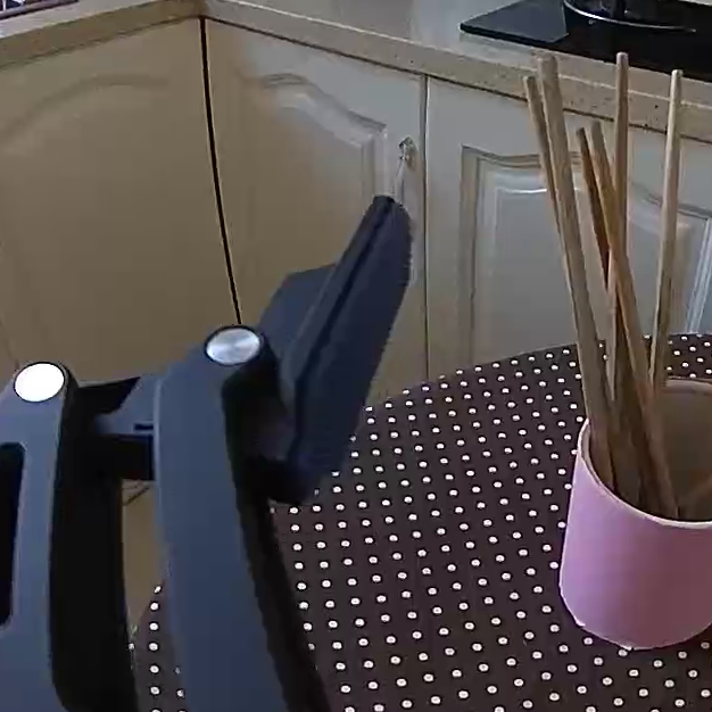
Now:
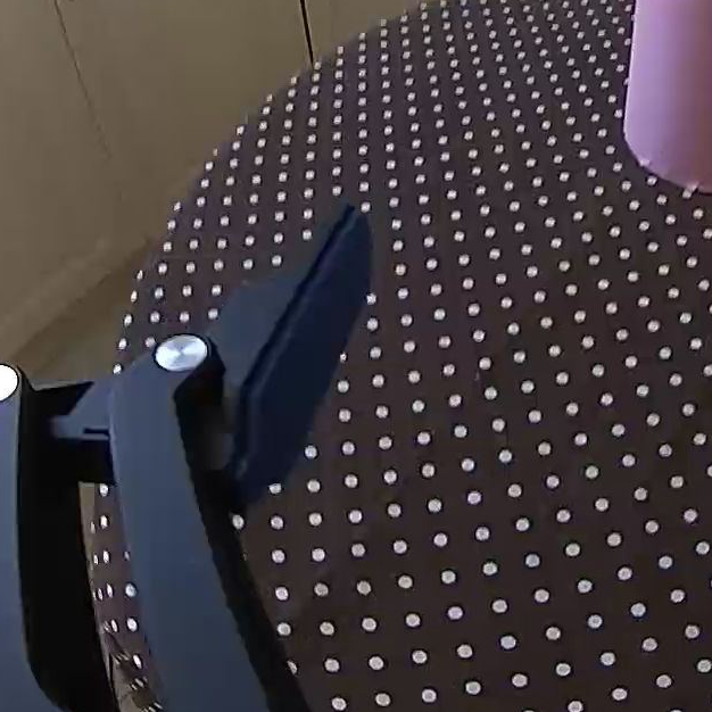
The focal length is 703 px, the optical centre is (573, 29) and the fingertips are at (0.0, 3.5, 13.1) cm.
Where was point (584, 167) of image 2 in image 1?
[514, 609]
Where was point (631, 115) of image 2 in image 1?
[566, 584]
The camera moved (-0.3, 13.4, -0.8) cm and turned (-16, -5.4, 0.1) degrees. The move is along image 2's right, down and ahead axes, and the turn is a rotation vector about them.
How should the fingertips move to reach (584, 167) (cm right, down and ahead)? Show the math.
Same point in image 1: (514, 609)
Lens distortion: too large to triangulate
Depth by eye ≈ 30.1 cm
Right of the camera = (x - centre x) · depth / focal length = (584 - 573) · 30.1 / 703 = 0.5 cm
Down from the camera = (y - centre y) · depth / focal length = (167 - 29) · 30.1 / 703 = 5.9 cm
Offset = (right, down, depth) - fingertips = (0.5, 5.9, 30.1) - (0.0, 3.5, 13.1) = (0.5, 2.4, 17.0) cm
Between the fingers? no
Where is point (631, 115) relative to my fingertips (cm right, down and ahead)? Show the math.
Same point in image 1: (566, 584)
Lens distortion: too large to triangulate
Depth by eye ≈ 30.8 cm
Right of the camera = (x - centre x) · depth / focal length = (631 - 573) · 30.8 / 703 = 2.5 cm
Down from the camera = (y - centre y) · depth / focal length = (115 - 29) · 30.8 / 703 = 3.8 cm
Offset = (right, down, depth) - fingertips = (2.5, 3.8, 30.8) - (0.0, 3.5, 13.1) = (2.5, 0.3, 17.7) cm
Between the fingers? no
